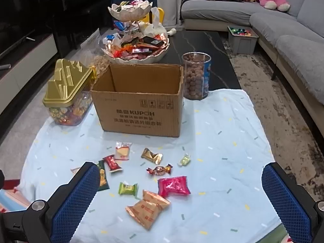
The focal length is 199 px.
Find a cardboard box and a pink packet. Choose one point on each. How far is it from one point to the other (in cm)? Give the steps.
Cardboard box: pixel (141, 97), depth ≈ 47.0 cm
Pink packet: pixel (174, 186), depth ≈ 41.3 cm
Offset in the image plane ≈ 21.4 cm
Depth offset = 47.0 − 41.3 = 5.7 cm
Distance = √(offset in the image plane² + depth offset²) = √(21.4² + 5.7²) = 22.1 cm
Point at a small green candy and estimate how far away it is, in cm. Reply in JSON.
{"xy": [127, 188], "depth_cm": 41.6}
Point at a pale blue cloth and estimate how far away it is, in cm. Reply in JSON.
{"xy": [226, 134], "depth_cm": 56.6}
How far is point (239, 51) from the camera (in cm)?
189.3
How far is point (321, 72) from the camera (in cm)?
85.9
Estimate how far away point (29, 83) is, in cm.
131.4
